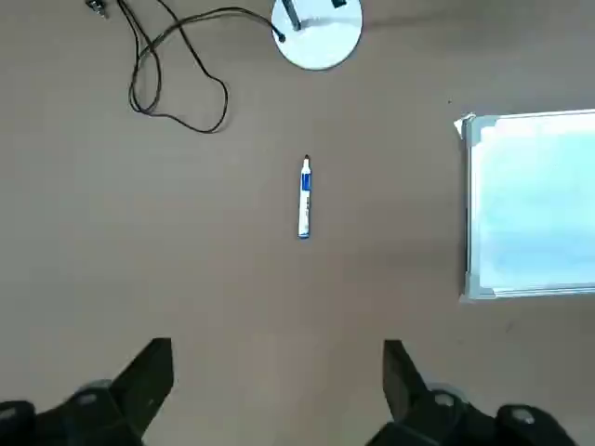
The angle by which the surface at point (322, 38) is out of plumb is 84 deg.
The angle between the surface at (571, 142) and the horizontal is 1 deg.
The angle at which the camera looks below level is 82 deg.
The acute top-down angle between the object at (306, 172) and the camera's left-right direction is 88 deg.
